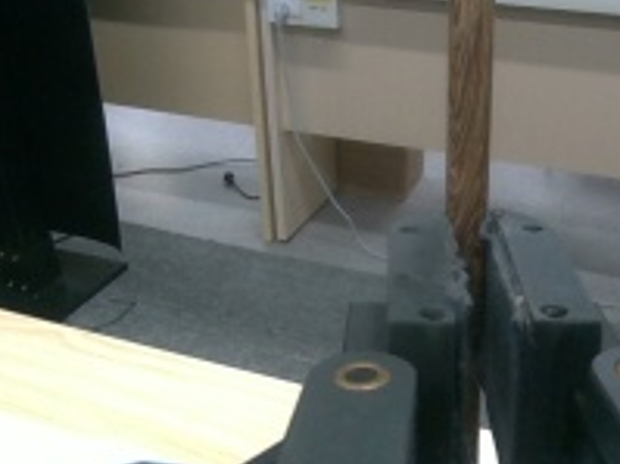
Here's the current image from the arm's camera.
Does the camera see the surface at [434, 185] from a shorter distance than the surface at [431, 378]? nope
i need the depth for the surface at [369, 119]
Tell me briefly. Roughly 160 centimetres from the viewpoint.
The surface at [369, 119] to the surface at [185, 319], how far? Tell me briefly. roughly 63 centimetres
Find the depth of the surface at [185, 319]. Tell me briefly. Roughly 160 centimetres from the viewpoint.
i need the depth for the surface at [313, 325]
Answer in a sentence. I'd estimate 155 centimetres.
Given 10 centimetres, is the surface at [531, 393] nearer the camera than that? yep
Estimate the real-world distance between the surface at [98, 235] and the surface at [313, 325]. Tell me briefly. Roughly 52 centimetres in a straight line.
The surface at [98, 235] is less than 200 centimetres from camera, true? yep
